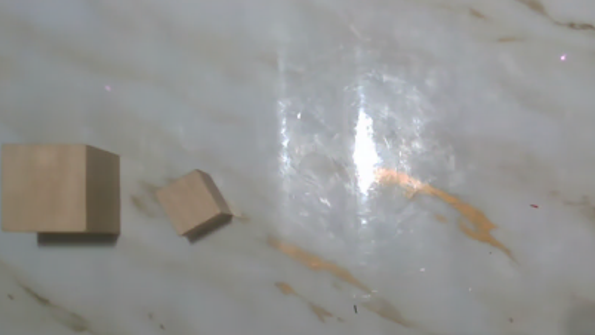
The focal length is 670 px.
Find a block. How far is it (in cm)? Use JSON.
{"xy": [58, 177], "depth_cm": 37.9}
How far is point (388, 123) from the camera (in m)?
0.42
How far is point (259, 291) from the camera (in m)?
0.43
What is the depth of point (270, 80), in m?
0.42
